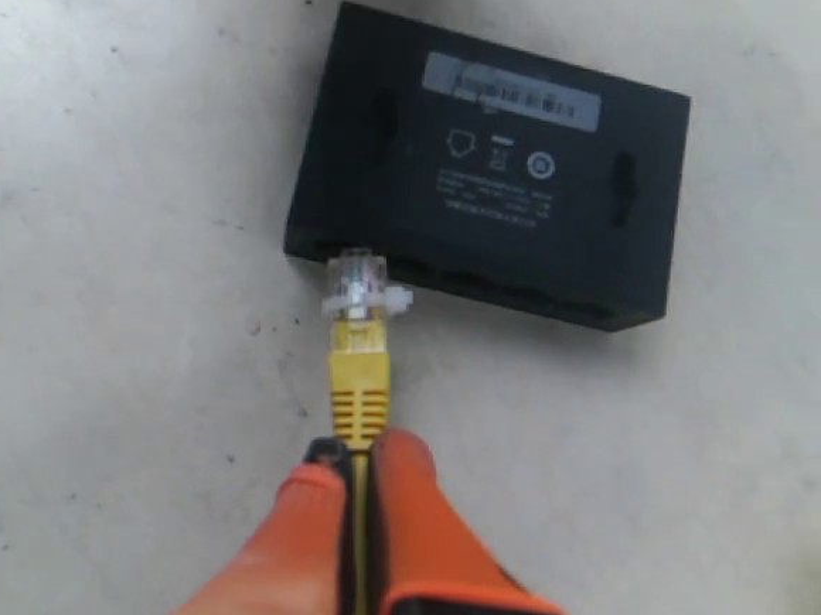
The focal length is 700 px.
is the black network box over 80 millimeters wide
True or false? false
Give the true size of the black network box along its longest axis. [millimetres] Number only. 80
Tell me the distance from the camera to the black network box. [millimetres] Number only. 147
